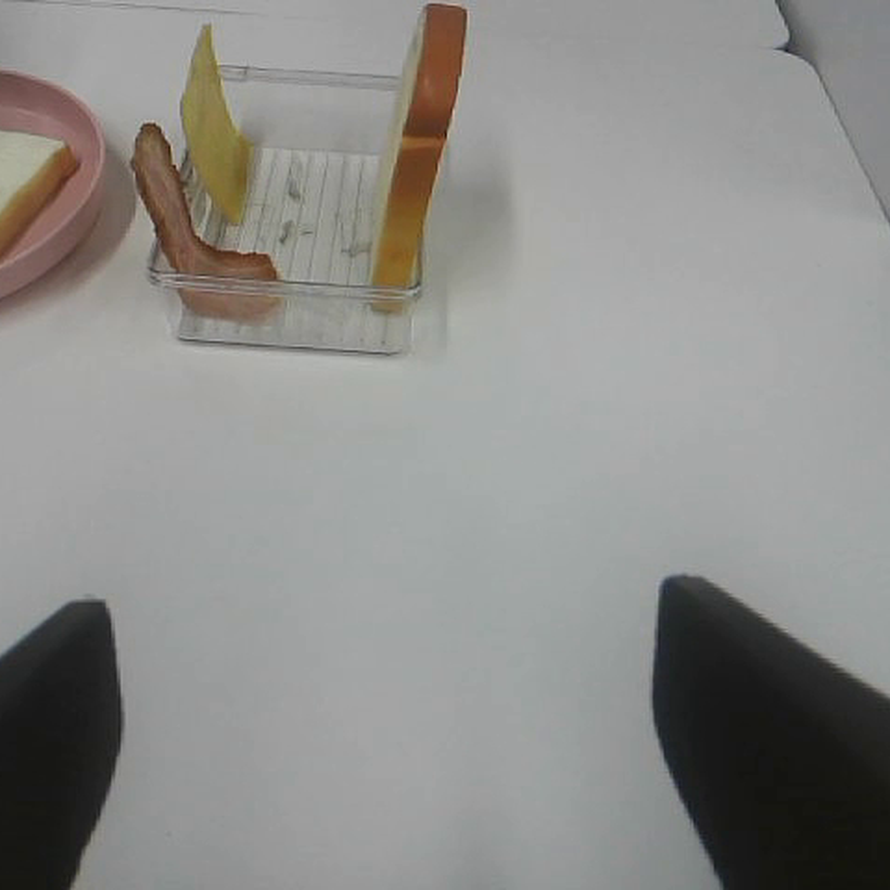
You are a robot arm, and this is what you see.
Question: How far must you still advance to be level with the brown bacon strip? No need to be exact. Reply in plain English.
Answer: About 35 cm, forward only.

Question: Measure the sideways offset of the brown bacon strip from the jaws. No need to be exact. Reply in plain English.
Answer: Best guess: 9 cm left.

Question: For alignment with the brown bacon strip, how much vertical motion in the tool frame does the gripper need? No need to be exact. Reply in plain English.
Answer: Target offset 2 cm up.

